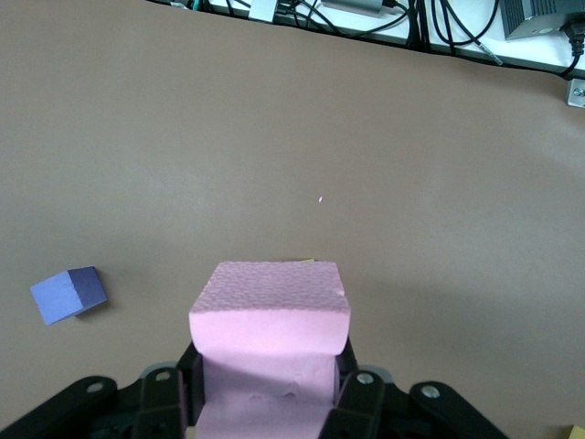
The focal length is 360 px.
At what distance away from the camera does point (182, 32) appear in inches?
22.00

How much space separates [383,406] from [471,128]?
0.533 m

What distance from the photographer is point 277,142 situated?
54.7 centimetres

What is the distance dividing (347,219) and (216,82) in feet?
0.970

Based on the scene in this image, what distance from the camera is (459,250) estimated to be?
531 millimetres

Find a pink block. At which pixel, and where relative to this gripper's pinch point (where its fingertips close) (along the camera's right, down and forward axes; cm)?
(270,312), offset (0.1, -3.0, -3.5)

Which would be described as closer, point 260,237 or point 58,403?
point 58,403

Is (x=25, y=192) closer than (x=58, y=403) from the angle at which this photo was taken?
No

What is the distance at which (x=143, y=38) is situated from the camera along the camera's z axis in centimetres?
56.1

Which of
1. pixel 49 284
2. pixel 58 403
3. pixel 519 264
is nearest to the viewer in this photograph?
pixel 58 403

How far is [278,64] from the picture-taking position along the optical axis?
55.1cm

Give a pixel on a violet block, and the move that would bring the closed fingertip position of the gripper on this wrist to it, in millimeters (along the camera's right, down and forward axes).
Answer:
(68,293), offset (-307, 35, 326)

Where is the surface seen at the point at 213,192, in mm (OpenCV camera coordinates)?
(-126, -48, 548)

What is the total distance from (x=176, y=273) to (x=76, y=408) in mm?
465

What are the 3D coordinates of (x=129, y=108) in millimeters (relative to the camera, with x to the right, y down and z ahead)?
(-263, -182, 557)

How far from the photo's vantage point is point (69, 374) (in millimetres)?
547

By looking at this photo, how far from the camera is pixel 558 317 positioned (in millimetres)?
523

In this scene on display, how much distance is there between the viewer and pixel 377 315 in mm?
532

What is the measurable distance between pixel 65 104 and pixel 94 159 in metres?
0.102
